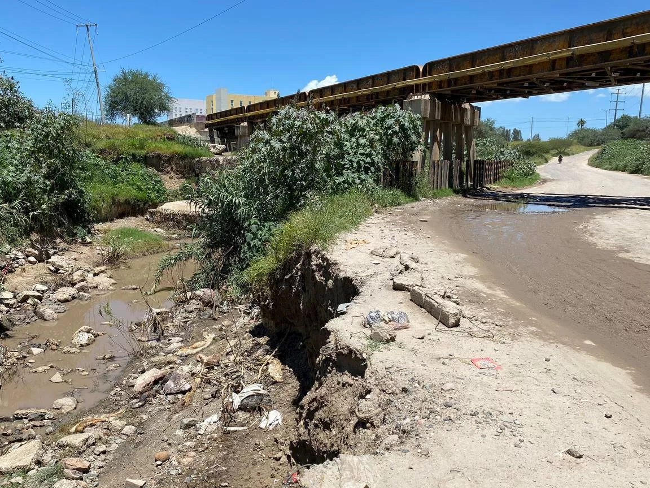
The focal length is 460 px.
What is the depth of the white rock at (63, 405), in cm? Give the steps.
Edge pixels: (52, 408), (77, 401)
Actual size ≈ 34.8 cm
Apparent size = √((77 - 52)² + (408 - 401)²) = 26 px
Distance from the camera = focal length · actual size / apparent size = 460 · 34.8 / 26 = 615.7 cm
